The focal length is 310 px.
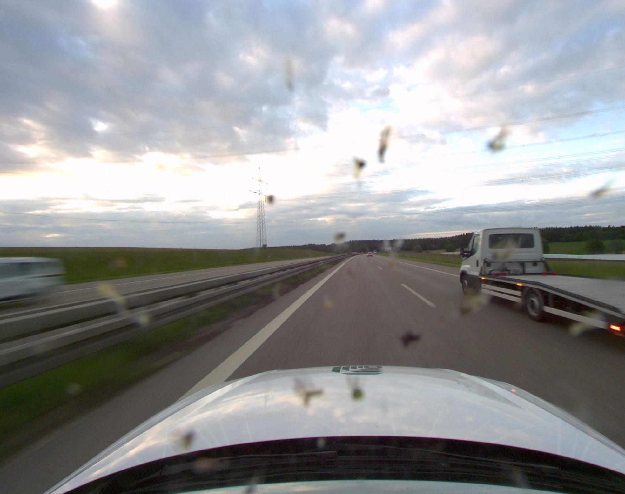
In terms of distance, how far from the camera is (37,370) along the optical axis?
3.40 m

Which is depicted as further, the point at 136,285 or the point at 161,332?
the point at 136,285

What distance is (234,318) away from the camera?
7.41 metres

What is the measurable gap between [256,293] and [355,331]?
5602 millimetres

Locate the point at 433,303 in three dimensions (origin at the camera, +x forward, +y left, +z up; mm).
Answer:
(8360, -3456, -1587)

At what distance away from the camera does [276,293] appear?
1157cm

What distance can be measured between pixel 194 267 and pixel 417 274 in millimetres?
30050

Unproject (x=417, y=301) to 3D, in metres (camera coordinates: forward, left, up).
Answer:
(8.68, -3.11, -1.58)

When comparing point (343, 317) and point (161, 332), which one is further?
point (343, 317)

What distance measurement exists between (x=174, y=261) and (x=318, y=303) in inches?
1474

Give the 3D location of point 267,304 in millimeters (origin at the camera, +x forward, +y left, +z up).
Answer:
(9244, 1234, -1663)

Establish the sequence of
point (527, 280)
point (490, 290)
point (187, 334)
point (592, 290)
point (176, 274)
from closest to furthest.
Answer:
point (592, 290)
point (187, 334)
point (527, 280)
point (490, 290)
point (176, 274)

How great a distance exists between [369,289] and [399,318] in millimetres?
5306

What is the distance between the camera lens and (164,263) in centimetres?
3850

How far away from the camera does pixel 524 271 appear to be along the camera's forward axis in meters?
7.21

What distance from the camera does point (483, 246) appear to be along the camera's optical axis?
8614mm

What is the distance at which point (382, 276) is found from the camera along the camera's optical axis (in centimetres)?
1760

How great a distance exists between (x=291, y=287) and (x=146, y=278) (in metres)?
16.7

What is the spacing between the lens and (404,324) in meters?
6.00

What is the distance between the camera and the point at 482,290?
864cm

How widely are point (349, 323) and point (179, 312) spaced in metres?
3.17

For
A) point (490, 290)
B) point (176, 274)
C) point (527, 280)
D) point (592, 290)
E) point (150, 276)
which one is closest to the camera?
point (592, 290)

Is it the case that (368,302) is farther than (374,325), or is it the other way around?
(368,302)
